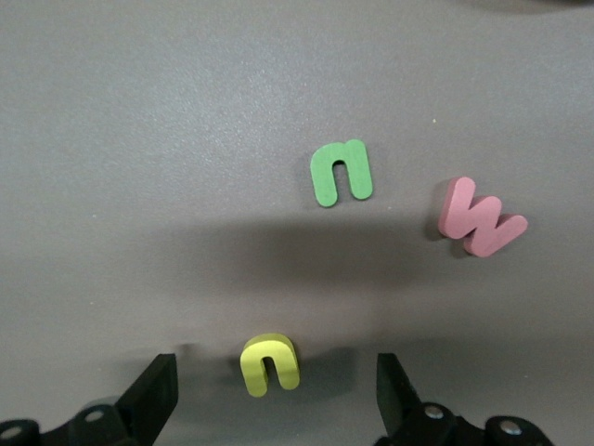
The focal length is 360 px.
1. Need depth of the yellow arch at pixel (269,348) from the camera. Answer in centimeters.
Its depth is about 15.4 centimeters.
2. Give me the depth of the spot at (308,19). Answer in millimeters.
Roughly 143 millimeters from the viewpoint.
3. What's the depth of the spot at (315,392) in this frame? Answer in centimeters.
Its depth is about 16.3 centimeters.
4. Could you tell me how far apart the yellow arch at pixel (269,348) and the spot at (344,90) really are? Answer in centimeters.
About 11.3 centimeters.
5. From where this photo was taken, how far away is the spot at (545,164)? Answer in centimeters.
Its depth is about 15.2 centimeters.
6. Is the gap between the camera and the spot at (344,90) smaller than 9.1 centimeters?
no
